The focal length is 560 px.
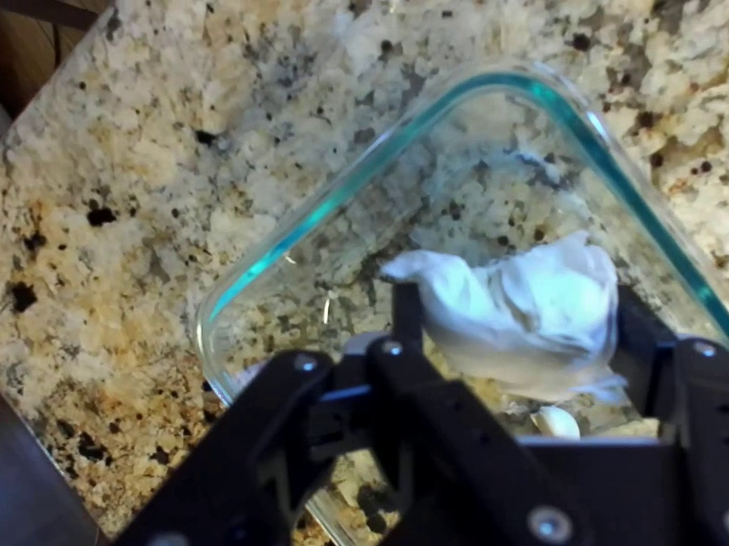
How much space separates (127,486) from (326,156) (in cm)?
23.4

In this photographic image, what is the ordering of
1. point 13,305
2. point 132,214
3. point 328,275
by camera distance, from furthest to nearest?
1. point 13,305
2. point 132,214
3. point 328,275

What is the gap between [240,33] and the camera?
0.815ft

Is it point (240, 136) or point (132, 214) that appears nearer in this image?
point (240, 136)

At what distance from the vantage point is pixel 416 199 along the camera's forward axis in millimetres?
235

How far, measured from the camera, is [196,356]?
0.299 meters

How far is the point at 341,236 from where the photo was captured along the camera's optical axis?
0.823 ft

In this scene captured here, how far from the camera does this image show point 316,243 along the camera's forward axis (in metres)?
0.256

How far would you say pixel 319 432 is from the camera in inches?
4.57

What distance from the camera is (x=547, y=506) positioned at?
7.0 centimetres

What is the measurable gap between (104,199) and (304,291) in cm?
11.8

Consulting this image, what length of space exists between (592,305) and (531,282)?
18mm

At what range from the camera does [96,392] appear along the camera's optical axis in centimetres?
33.1

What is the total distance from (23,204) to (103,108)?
78 millimetres

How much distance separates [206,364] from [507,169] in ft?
0.458

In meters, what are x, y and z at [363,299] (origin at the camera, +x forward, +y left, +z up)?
(0.254, 0.000, -0.012)

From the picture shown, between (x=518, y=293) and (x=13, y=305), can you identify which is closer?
(x=518, y=293)

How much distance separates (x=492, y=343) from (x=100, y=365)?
9.85 inches

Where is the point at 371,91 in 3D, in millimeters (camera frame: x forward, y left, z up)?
(233, -3, 76)

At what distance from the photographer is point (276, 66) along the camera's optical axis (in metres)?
0.246

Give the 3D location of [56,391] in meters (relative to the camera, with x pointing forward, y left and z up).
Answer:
(0.342, 0.178, -0.069)

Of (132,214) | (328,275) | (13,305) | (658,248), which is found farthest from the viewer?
(13,305)
